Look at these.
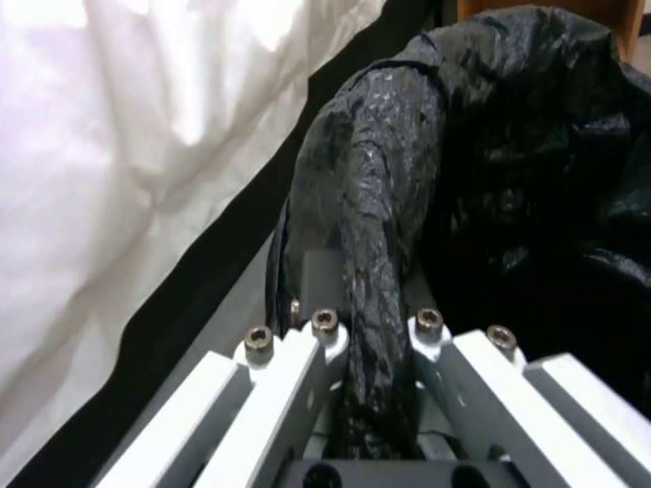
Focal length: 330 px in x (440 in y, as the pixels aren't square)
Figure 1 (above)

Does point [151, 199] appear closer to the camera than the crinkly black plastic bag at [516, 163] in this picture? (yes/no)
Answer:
No
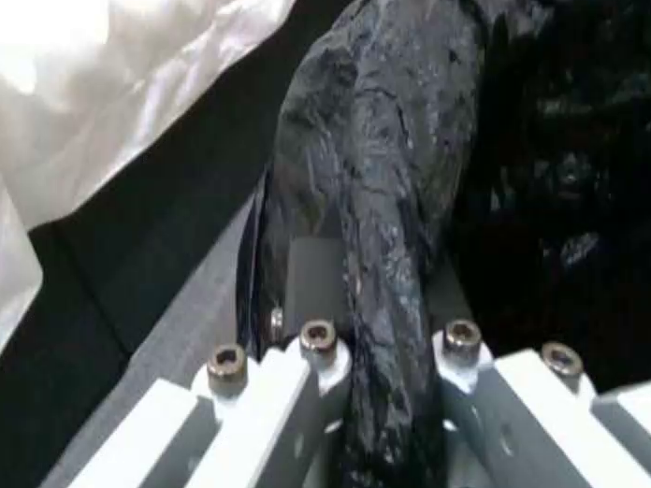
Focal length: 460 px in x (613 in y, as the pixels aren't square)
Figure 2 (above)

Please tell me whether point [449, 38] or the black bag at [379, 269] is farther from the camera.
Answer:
Point [449, 38]
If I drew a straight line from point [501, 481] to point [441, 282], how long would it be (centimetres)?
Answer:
About 3.7cm
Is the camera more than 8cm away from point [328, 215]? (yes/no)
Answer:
Yes
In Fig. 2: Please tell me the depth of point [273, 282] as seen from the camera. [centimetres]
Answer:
About 13.9cm
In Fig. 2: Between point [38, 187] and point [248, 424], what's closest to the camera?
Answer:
Point [248, 424]
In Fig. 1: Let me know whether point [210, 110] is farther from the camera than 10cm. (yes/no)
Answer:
Yes
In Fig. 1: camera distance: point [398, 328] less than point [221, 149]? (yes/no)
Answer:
Yes
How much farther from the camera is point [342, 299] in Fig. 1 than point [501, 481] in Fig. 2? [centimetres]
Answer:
2.1cm
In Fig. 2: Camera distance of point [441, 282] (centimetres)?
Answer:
About 11.0cm
